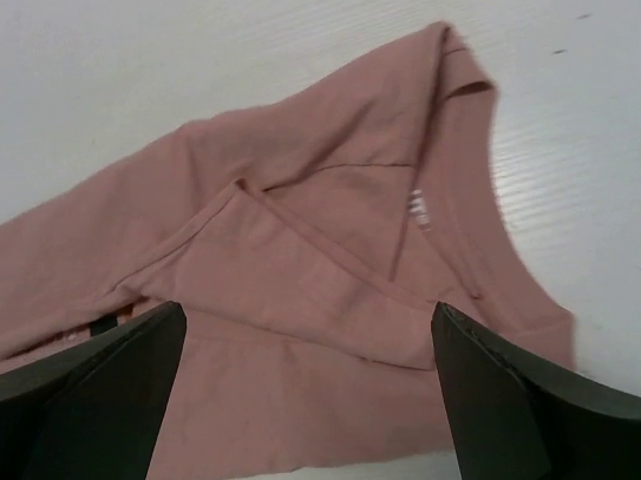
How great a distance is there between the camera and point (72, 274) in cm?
35.0

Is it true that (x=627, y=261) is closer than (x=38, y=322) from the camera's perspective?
Yes

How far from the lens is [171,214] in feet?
1.06

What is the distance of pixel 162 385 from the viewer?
5.08 inches

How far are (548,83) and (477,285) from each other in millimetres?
114

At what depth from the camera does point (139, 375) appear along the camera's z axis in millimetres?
113

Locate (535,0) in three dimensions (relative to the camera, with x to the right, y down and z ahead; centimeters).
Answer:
(11.7, -13.0, 25.3)

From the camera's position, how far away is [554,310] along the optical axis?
0.758 ft

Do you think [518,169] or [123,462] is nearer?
[123,462]

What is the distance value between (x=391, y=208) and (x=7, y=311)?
320mm

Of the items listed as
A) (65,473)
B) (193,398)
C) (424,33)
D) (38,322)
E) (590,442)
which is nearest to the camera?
(590,442)

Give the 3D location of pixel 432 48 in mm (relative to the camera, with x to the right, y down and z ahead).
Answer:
(65, -110, 270)

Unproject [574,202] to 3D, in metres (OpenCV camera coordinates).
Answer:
(0.130, -0.019, 0.235)

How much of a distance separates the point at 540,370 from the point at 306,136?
0.751 feet

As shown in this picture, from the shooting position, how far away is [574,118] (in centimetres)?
24.0

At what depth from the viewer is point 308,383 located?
0.27 meters

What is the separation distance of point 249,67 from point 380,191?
0.415 ft

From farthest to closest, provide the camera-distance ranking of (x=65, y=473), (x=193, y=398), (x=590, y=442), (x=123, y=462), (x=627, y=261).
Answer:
(x=193, y=398) → (x=627, y=261) → (x=123, y=462) → (x=65, y=473) → (x=590, y=442)

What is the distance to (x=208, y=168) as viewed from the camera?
0.32 m

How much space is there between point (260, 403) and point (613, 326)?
0.20 m

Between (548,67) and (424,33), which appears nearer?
(548,67)

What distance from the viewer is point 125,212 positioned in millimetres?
338

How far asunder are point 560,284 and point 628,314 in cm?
3.4
